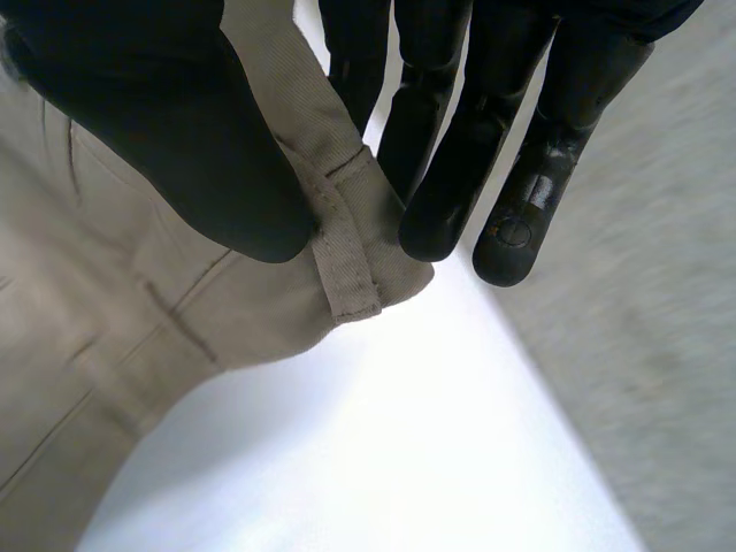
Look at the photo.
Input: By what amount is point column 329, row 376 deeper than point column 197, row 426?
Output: 3.0 inches behind.
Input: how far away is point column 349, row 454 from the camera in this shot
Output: It's 13.7 inches away.
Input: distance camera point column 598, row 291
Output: It's roughly 24.8 inches from the lens.
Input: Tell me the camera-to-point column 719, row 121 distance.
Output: It's roughly 21.1 inches from the lens.
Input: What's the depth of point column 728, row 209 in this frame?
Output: Looks like 21.2 inches.
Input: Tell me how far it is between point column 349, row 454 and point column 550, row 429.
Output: The distance is about 15.5 inches.
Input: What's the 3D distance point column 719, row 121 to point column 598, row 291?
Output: Just about 9.7 inches.
